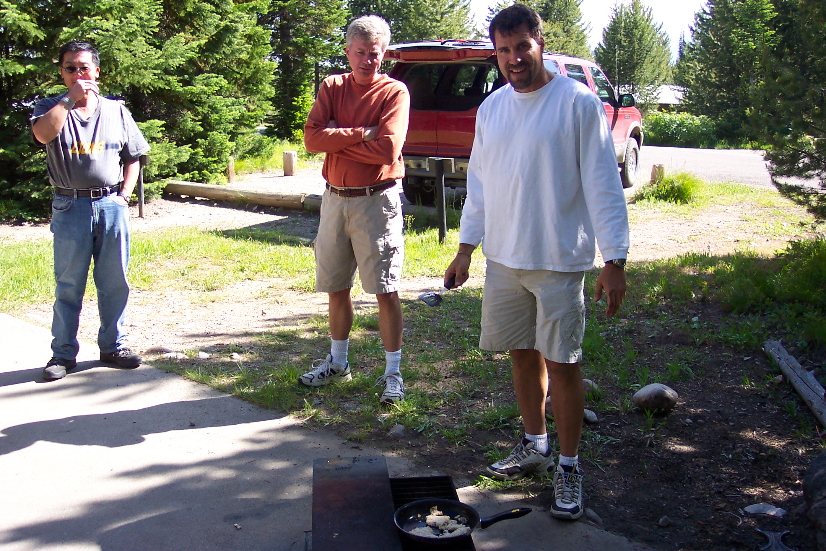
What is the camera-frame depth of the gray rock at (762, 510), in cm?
292.6
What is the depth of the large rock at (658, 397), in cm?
380.9
